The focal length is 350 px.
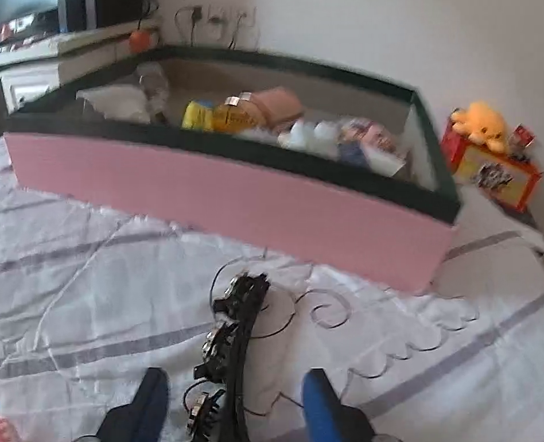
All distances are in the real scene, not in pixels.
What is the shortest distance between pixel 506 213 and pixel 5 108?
8.244ft

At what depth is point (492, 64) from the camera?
964mm

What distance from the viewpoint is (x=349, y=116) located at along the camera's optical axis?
360mm

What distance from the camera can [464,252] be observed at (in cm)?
21.1

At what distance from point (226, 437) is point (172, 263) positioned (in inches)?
3.72

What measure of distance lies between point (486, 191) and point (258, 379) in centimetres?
114.7

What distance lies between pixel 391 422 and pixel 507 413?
6.5cm

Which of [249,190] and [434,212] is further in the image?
[249,190]

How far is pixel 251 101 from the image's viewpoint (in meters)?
0.236

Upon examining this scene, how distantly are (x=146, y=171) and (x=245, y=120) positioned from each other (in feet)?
0.267

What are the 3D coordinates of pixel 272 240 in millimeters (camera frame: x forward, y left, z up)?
(184, 0, -10)

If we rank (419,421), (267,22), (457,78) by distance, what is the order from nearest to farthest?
(419,421)
(457,78)
(267,22)

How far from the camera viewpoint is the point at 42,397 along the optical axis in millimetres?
103

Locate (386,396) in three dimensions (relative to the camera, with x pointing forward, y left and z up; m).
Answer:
(0.124, -0.048, -0.068)

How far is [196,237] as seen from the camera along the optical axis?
18.8 centimetres

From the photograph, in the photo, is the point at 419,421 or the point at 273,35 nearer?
the point at 419,421

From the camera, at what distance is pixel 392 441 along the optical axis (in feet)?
0.232

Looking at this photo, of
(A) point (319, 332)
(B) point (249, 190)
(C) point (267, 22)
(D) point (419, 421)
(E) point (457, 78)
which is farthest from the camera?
(C) point (267, 22)

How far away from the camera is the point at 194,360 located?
5.06 inches

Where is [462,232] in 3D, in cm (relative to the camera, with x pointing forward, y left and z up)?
(22.9, -13.8, -0.2)

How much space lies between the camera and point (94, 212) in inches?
7.74

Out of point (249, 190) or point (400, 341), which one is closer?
point (400, 341)

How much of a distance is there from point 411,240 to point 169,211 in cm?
12.8
